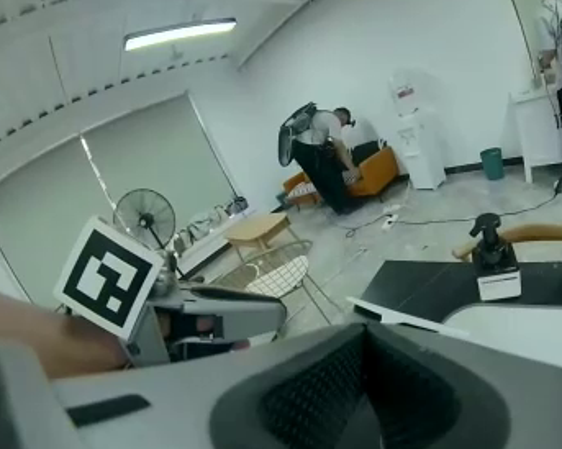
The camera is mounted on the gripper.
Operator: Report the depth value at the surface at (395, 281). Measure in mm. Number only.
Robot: 457
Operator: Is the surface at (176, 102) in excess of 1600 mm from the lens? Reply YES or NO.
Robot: YES
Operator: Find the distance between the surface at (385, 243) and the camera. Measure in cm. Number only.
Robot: 190.6
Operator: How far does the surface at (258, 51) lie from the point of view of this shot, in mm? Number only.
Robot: 3492
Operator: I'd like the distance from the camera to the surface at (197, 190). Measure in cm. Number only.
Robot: 392.2
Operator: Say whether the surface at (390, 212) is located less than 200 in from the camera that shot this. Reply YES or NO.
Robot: YES
